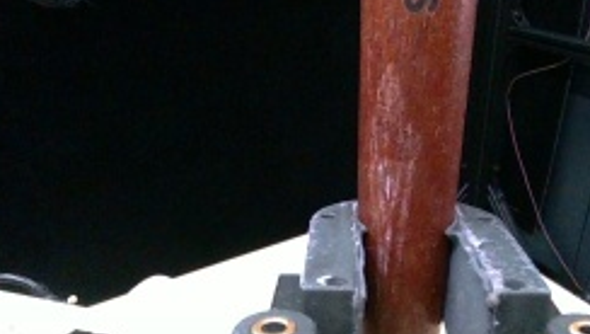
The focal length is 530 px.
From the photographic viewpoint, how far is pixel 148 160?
1.174 metres

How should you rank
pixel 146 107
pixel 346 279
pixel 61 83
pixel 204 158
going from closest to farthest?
1. pixel 346 279
2. pixel 61 83
3. pixel 146 107
4. pixel 204 158

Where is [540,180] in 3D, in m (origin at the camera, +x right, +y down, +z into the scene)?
(0.715, 0.037, 1.466)

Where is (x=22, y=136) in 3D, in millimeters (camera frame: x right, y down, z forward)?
(-510, -55, 1055)

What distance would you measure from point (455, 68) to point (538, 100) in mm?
1472

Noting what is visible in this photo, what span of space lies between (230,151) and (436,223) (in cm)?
117.7

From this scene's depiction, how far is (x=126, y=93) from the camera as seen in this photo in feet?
3.629

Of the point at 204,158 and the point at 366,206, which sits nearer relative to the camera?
the point at 366,206

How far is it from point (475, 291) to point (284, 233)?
4.382 ft

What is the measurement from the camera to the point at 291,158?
4.359ft

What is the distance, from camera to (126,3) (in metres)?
1.046

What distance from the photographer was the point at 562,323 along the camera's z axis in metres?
0.065

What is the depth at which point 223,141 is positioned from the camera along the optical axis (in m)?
1.234

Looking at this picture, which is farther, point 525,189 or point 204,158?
point 525,189

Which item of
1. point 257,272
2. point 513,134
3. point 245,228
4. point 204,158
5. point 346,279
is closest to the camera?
point 346,279

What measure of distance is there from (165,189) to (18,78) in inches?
14.02

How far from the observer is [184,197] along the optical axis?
1240 millimetres

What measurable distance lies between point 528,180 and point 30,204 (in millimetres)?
1272

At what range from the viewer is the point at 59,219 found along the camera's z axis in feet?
3.730

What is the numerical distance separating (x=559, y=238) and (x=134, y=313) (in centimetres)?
129.6

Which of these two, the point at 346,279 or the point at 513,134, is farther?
the point at 513,134

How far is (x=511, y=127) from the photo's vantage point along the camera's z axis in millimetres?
1485

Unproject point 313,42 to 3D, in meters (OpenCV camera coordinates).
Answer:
(0.046, -0.286, 1.241)
